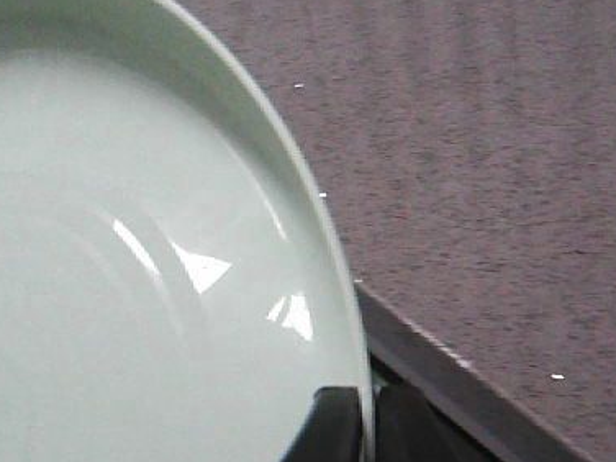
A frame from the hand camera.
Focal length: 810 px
the plate at [46, 320] range from camera (m) ... 0.14
3D distance between the plate at [46, 320] and pixel [492, 46] (m) ... 0.52
straight-line distance pixel [361, 86] to pixel [380, 56] (m) ... 0.04
pixel [492, 46] farther than pixel [430, 220] by (m) ... 0.14
